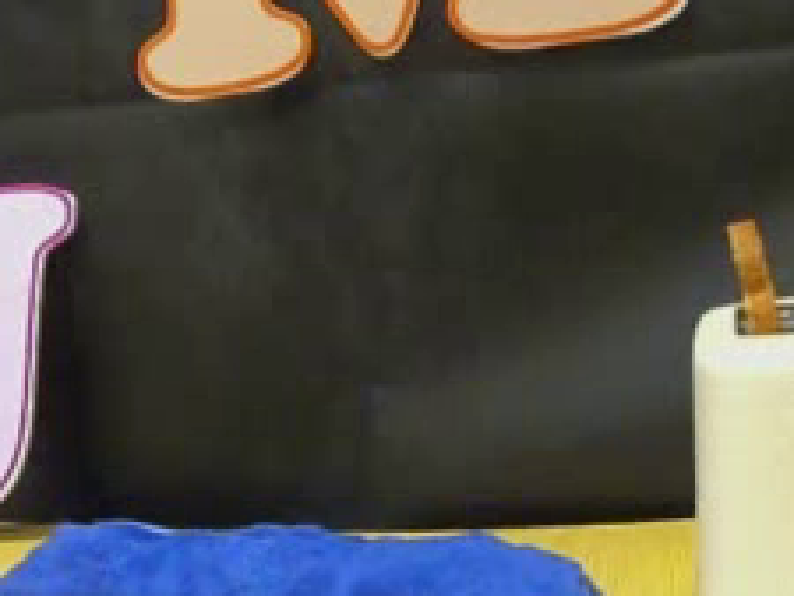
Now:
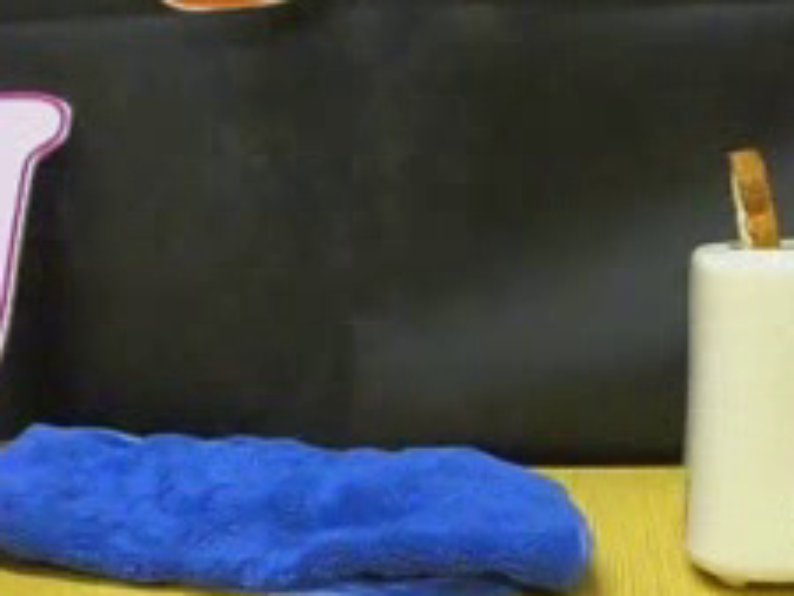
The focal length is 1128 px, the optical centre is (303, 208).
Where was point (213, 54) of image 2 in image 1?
[210, 139]
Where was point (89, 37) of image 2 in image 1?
[88, 125]
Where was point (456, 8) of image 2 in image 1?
[450, 77]
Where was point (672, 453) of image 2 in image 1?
[687, 523]
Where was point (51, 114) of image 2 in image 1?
[56, 207]
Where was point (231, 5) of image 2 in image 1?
[220, 92]
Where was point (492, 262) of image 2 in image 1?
[504, 330]
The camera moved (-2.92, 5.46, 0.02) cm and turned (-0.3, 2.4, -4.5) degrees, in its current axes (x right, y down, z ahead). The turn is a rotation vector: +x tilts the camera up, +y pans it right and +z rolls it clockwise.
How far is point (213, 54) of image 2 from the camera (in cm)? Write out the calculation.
Match in image 1: (210, 139)
Lens distortion: too large to triangulate
Depth by eye ≈ 75.9 cm
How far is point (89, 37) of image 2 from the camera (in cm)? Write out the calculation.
Match in image 1: (88, 125)
Lens distortion: too large to triangulate
Depth by eye ≈ 78.9 cm
